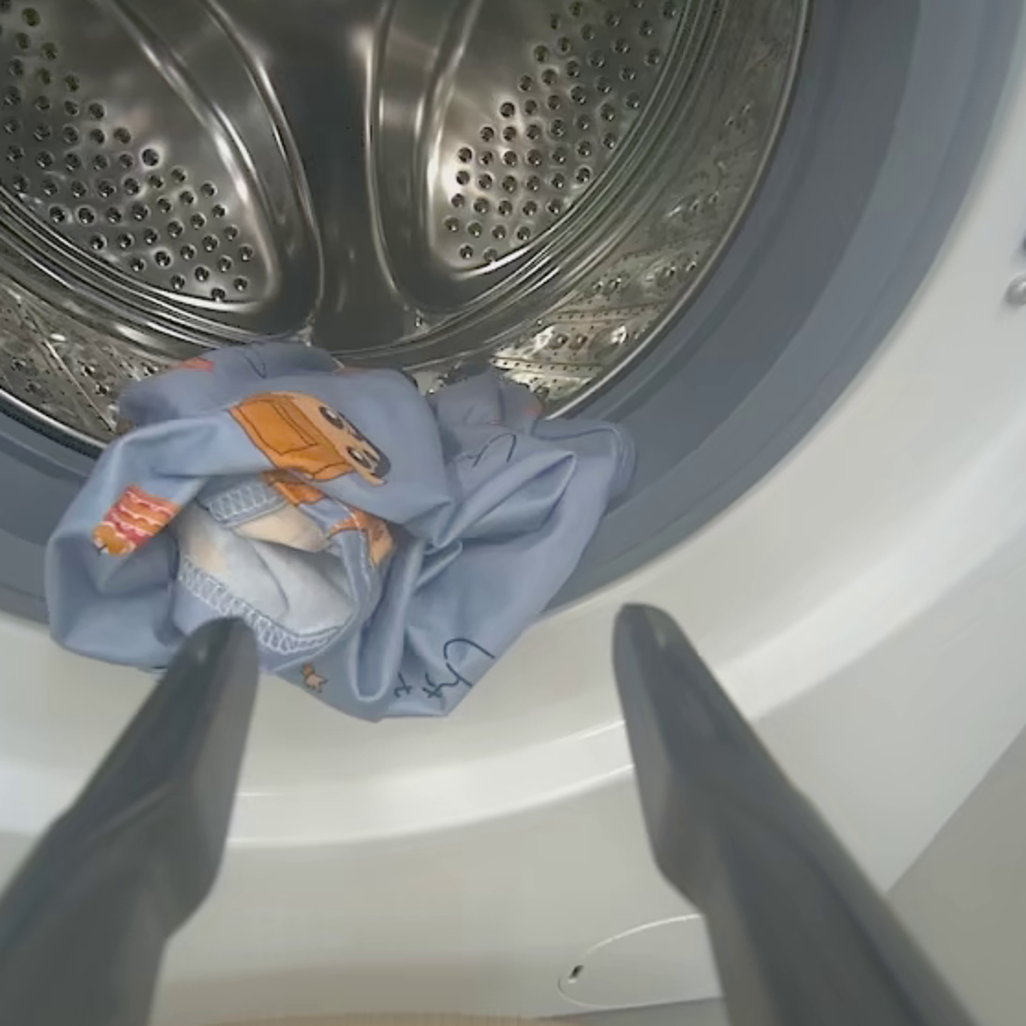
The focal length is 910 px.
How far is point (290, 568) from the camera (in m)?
0.237
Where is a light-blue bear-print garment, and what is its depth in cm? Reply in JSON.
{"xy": [360, 514], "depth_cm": 23.2}
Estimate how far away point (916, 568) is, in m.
0.291
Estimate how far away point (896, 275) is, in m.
0.233
